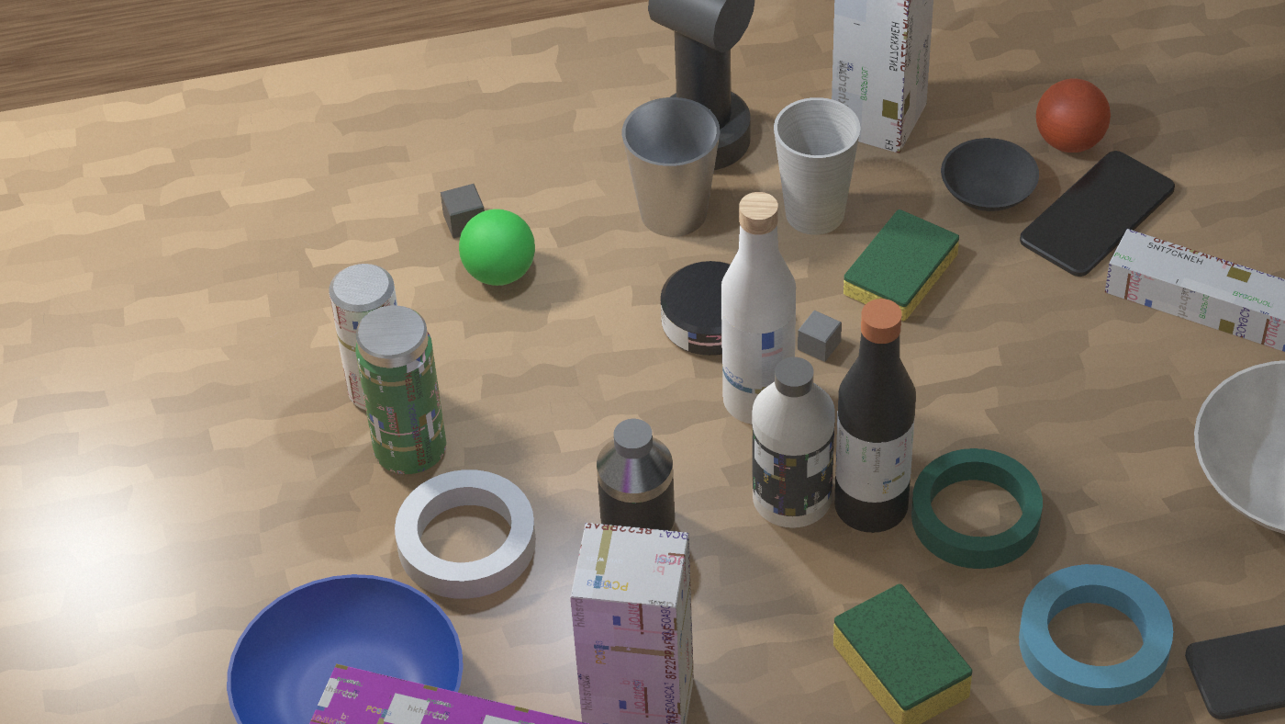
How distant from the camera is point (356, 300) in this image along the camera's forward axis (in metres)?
2.079

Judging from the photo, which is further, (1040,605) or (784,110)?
(784,110)

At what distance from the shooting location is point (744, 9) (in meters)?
2.244

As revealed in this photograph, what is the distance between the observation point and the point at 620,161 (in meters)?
2.363

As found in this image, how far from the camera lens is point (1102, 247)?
2.261 m

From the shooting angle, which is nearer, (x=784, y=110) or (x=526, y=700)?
(x=526, y=700)

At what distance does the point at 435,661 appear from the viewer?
199.1cm

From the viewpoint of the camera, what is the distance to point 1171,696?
1.965 m

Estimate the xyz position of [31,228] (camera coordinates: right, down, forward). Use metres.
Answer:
(-0.553, -0.121, 2.333)

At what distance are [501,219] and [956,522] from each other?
476 mm

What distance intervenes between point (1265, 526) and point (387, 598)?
691 millimetres

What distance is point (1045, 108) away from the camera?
7.598 feet

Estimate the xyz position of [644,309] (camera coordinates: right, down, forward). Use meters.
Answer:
(0.002, -0.046, 2.243)

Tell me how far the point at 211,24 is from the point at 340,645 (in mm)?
1738

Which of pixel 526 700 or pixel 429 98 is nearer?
pixel 526 700

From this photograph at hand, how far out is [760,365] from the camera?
2.096 meters

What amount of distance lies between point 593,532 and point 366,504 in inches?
12.70
